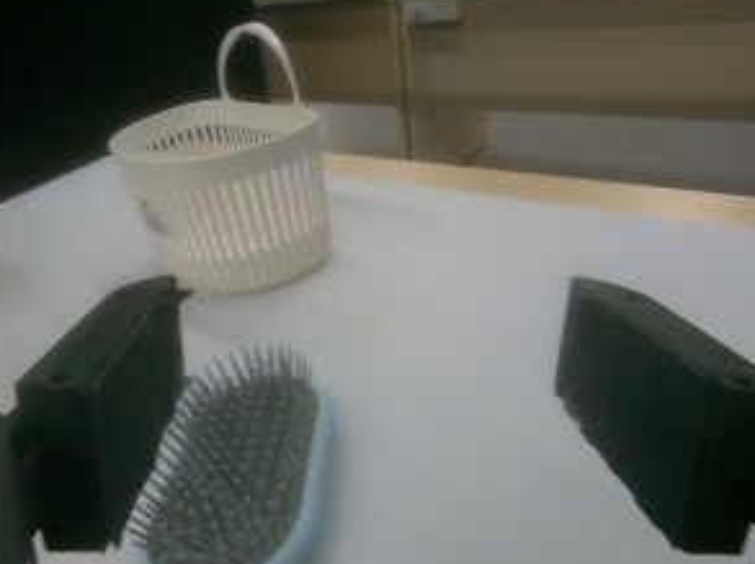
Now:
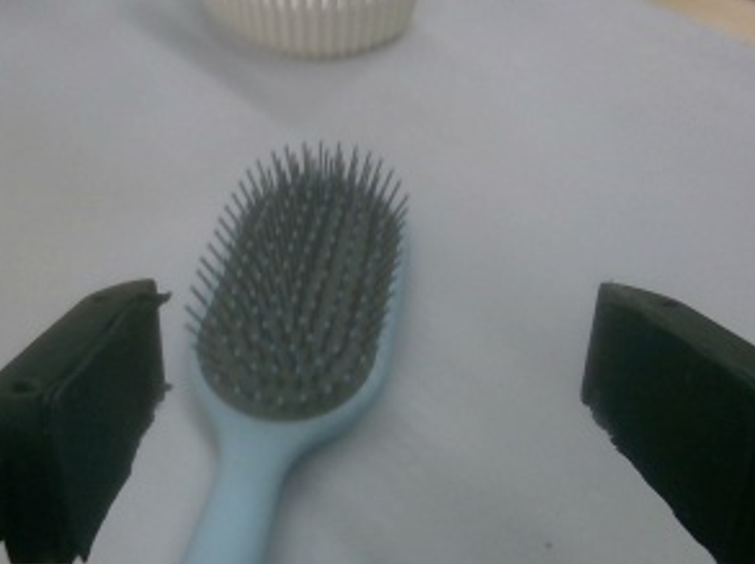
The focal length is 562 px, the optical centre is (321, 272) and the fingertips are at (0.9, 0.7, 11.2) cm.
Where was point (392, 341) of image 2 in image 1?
[324, 492]
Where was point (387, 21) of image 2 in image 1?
[309, 253]
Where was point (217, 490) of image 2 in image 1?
out of view
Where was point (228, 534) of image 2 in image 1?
out of view
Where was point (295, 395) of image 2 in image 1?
[227, 556]
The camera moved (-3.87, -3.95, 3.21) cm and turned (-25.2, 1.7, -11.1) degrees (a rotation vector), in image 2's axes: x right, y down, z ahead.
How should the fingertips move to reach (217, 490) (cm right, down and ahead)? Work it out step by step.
In image 1: out of view, so can't triangulate
Depth ≈ 17.1 cm
Right of the camera = (x − centre x) × depth / focal length = (217 − 321) × 17.1 / 562 = -3.2 cm
Down from the camera = (y − centre y) × depth / focal length = (490 − 272) × 17.1 / 562 = 6.6 cm
From the fingertips = (right, down, depth) − fingertips = (-3.2, 6.6, 17.1) − (0.9, 0.7, 11.2) = (-4.1, 5.9, 5.9) cm
Would the fingertips close on that exact spot? no
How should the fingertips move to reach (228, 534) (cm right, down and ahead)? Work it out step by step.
In image 1: out of view, so can't triangulate
Depth ≈ 16.2 cm
Right of the camera = (x − centre x) × depth / focal length = (228 − 321) × 16.2 / 562 = -2.7 cm
Down from the camera = (y − centre y) × depth / focal length = (534 − 272) × 16.2 / 562 = 7.6 cm
From the fingertips = (right, down, depth) − fingertips = (-2.7, 7.6, 16.2) − (0.9, 0.7, 11.2) = (-3.6, 6.9, 5.0) cm
Would the fingertips close on that exact spot? no
